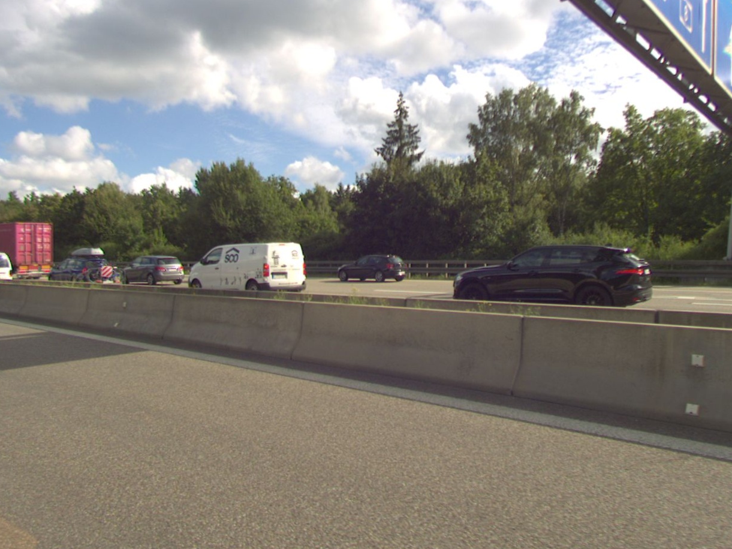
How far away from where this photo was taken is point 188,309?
34.9 ft

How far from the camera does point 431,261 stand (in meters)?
41.1

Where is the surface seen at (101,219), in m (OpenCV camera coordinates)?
(-34.89, -7.06, 78.96)

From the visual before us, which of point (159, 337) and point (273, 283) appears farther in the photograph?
point (273, 283)

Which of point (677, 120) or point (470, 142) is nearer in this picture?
point (677, 120)

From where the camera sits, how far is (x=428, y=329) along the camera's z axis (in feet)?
23.6

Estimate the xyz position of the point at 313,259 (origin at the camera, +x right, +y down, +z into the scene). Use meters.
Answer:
(-1.70, -0.49, 19.63)

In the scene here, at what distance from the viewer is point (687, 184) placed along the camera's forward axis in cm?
4739

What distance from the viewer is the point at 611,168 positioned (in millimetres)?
49801

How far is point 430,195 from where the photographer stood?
39399 mm

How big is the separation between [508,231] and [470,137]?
15.9 metres

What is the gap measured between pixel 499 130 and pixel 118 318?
47.2 m

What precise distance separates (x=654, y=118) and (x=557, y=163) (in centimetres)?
943

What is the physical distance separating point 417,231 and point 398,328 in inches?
1350

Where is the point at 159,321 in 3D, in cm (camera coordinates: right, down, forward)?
(-385, 84, 1125)

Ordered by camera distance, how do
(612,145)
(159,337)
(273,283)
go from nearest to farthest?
(159,337) < (273,283) < (612,145)

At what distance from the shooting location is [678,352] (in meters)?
5.37

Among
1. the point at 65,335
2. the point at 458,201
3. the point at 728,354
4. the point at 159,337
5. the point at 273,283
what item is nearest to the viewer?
the point at 728,354

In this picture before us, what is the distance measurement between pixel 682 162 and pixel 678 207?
17.3 ft

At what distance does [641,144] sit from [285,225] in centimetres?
3423

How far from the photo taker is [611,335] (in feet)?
19.0

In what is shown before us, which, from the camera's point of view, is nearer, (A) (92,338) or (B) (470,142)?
(A) (92,338)

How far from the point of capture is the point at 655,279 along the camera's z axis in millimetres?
12481
